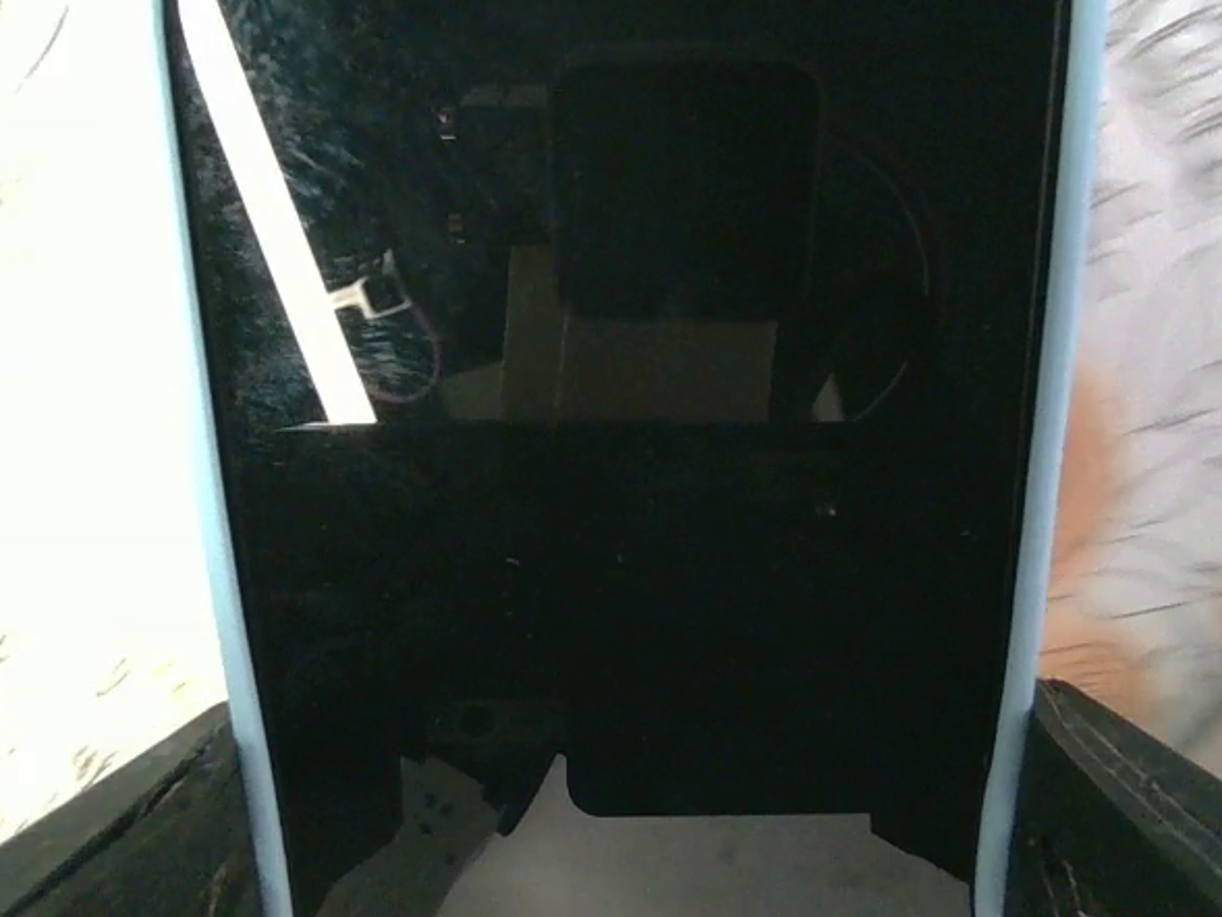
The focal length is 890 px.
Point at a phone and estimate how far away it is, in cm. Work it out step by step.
Pixel: (637, 179)
Edge pixels: (210, 418), (1061, 418)
Apparent span = 1061 − 210 = 851 px
Physical span ≈ 7.2 cm
Distance from the camera = focal length × physical span ÷ apparent span = 890 × 7.2 ÷ 851 = 7.5 cm
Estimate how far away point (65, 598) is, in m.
0.11
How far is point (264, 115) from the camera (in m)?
0.07
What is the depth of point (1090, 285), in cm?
12.0
